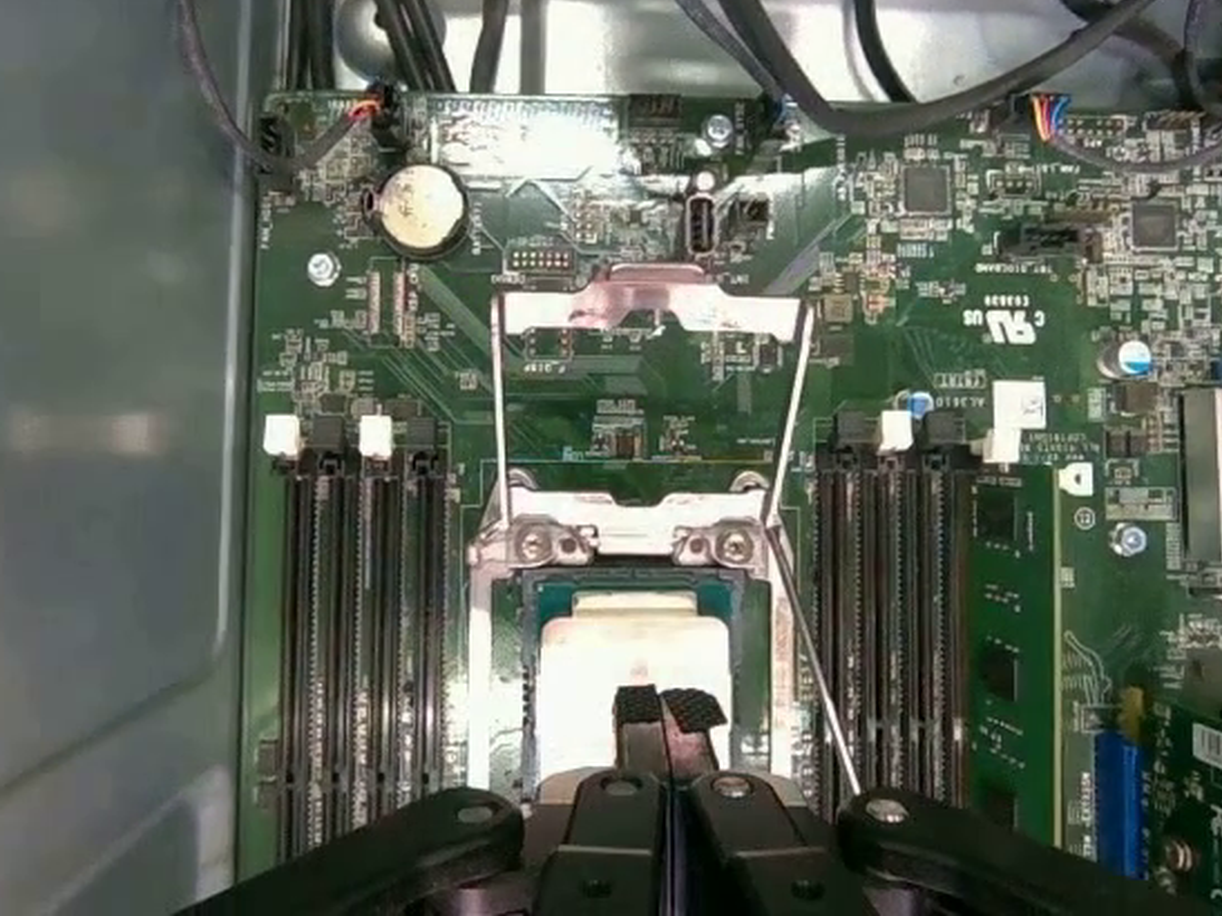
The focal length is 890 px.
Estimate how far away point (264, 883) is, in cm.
8.5
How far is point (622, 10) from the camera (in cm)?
23.2
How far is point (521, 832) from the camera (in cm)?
10.2
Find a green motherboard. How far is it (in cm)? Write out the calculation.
Position in the image: (635, 351)
Endpoints: (251, 484), (1203, 484)
Apparent size = 1203 − 251 = 952 px
True size ≈ 22.7 cm
Distance from the camera = focal length × true size ÷ apparent size = 890 × 22.7 ÷ 952 = 21.2 cm
